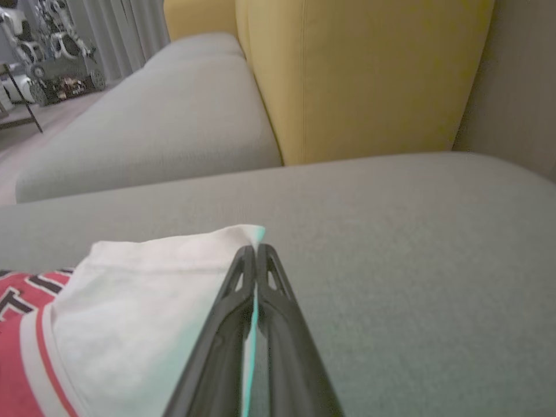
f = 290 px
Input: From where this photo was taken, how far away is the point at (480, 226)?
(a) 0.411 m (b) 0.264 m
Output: (b) 0.264 m
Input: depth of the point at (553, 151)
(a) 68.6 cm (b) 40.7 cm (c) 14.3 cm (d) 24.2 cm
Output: (b) 40.7 cm
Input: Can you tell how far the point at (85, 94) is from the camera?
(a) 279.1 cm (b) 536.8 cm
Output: (a) 279.1 cm
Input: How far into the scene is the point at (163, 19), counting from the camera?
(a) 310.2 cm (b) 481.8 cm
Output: (a) 310.2 cm
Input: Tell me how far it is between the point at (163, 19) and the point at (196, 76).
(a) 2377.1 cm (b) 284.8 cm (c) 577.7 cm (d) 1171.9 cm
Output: (b) 284.8 cm
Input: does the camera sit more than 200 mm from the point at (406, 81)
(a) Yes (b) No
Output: (a) Yes
